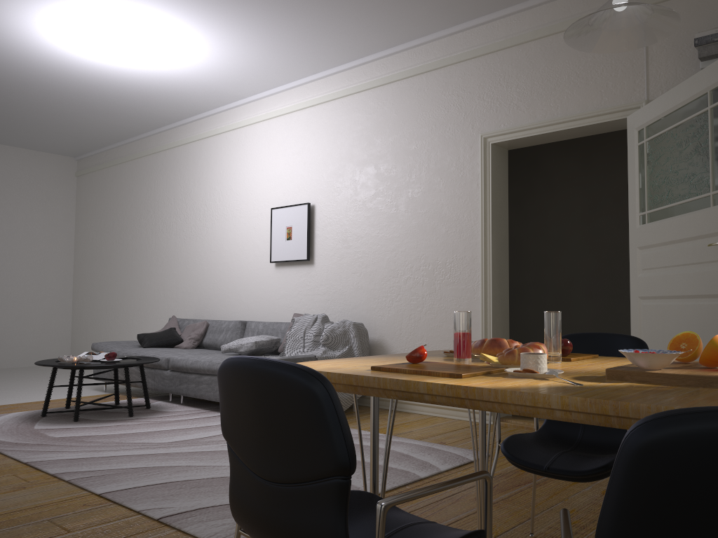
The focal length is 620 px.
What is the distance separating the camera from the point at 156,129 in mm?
8131

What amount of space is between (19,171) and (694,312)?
923 cm

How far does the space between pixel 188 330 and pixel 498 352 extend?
5577 millimetres

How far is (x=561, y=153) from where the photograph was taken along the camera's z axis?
8095mm

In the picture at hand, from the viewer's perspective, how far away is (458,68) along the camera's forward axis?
16.8 ft

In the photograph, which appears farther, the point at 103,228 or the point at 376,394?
the point at 103,228

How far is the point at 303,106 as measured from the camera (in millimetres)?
6309

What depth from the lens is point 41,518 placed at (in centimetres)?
260

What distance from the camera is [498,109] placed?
15.9 feet

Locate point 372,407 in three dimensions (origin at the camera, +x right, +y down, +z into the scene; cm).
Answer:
(-3, 35, 159)

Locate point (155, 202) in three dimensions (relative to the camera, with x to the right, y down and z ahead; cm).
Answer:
(-300, -89, 815)

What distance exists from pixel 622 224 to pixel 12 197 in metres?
8.44

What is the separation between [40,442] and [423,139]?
3.64m

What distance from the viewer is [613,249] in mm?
7597

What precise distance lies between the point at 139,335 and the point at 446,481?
612 cm

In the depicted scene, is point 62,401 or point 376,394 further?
point 62,401

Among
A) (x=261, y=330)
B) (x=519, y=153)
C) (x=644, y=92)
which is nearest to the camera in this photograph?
(x=644, y=92)

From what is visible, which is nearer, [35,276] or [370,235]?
[370,235]

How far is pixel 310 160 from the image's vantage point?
6.24 m

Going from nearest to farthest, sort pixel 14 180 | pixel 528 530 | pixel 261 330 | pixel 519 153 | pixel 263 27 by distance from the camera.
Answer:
pixel 528 530
pixel 263 27
pixel 261 330
pixel 519 153
pixel 14 180

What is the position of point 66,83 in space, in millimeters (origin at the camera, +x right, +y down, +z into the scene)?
(-3304, -1940, 6474)

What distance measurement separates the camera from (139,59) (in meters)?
5.84

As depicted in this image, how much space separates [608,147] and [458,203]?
3.56 m
